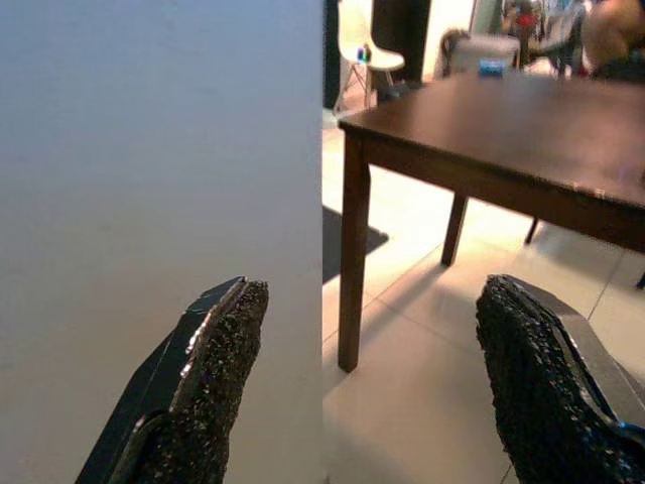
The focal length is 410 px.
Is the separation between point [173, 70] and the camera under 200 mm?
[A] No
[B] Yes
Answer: [A] No
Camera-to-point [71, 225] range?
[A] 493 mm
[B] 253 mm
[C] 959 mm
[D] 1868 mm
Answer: [B] 253 mm
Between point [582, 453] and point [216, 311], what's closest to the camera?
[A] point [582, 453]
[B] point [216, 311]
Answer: [A] point [582, 453]
